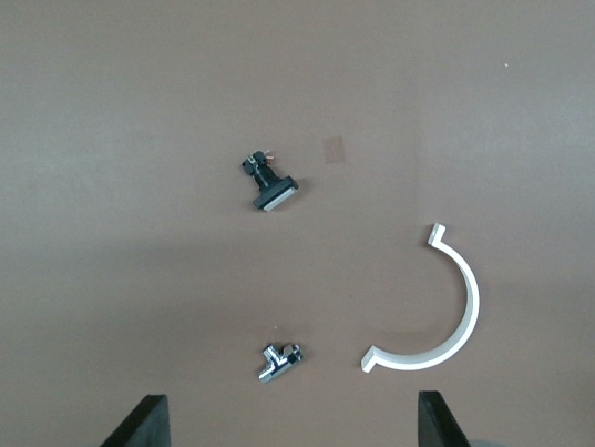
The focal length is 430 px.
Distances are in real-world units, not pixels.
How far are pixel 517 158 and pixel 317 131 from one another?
0.763 feet

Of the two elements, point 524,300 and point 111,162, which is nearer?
point 524,300

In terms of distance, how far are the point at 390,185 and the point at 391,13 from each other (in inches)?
7.52

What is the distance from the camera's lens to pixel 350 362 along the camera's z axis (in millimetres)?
519

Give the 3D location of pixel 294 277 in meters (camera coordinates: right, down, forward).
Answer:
(-0.004, 0.066, 0.517)

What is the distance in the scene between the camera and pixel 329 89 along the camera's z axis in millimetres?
495

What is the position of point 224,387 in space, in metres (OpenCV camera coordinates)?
(-0.092, 0.206, 0.537)

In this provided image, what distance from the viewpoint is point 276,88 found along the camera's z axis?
500 mm

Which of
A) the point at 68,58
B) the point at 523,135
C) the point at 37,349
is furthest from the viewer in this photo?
the point at 37,349

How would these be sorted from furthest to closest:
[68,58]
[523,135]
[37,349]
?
1. [37,349]
2. [68,58]
3. [523,135]

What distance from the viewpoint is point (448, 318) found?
0.503m

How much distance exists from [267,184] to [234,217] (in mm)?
62

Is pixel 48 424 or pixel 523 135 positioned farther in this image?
pixel 48 424

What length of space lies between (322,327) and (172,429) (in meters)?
0.238

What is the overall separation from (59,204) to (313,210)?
30.8 centimetres

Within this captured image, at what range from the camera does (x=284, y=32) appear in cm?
49.5

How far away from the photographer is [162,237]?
52.8 cm

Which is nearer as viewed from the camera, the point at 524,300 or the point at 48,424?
the point at 524,300

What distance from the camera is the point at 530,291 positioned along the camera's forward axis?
491mm

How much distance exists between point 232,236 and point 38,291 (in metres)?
0.256

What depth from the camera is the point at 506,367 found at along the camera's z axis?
1.644 ft

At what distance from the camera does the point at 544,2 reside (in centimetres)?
46.6

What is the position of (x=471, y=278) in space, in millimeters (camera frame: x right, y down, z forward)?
(199, 63, 479)
